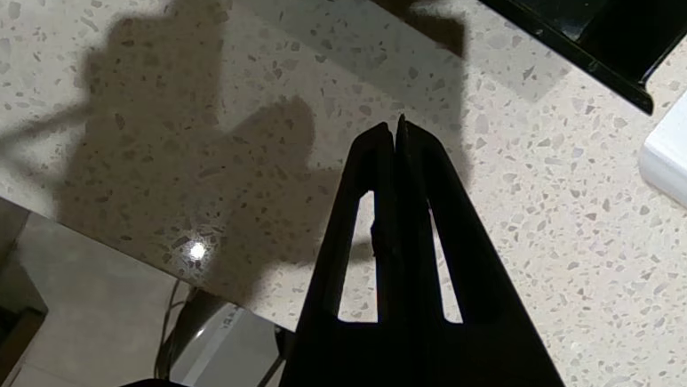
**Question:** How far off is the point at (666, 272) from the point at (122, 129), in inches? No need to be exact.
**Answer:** 9 in

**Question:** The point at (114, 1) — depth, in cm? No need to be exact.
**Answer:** 18 cm

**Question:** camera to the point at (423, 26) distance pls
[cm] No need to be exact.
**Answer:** 19 cm

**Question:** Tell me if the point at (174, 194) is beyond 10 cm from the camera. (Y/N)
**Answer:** Y

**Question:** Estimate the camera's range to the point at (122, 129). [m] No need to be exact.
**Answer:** 0.20 m

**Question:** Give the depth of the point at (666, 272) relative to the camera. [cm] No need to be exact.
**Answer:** 24 cm

